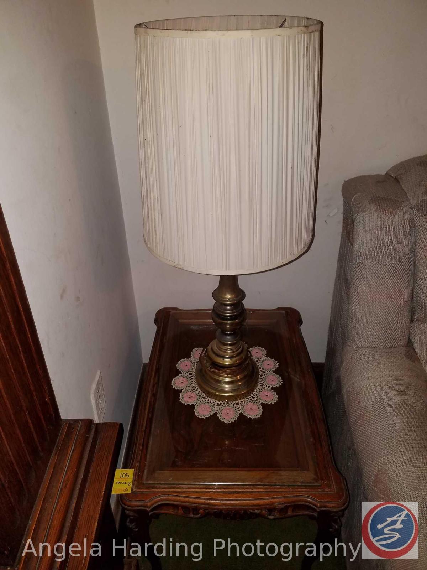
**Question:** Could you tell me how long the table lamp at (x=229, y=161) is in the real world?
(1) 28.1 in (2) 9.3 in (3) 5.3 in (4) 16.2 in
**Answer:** 1

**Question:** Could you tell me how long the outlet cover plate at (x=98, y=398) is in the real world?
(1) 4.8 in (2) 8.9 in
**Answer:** 1

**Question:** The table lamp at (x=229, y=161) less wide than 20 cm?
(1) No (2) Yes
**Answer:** 1

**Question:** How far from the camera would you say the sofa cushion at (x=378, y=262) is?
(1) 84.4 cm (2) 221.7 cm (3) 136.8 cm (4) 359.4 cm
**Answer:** 3

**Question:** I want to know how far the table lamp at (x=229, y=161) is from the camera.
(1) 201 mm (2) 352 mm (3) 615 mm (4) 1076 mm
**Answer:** 4

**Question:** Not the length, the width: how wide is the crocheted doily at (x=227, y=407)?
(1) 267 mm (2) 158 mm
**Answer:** 1

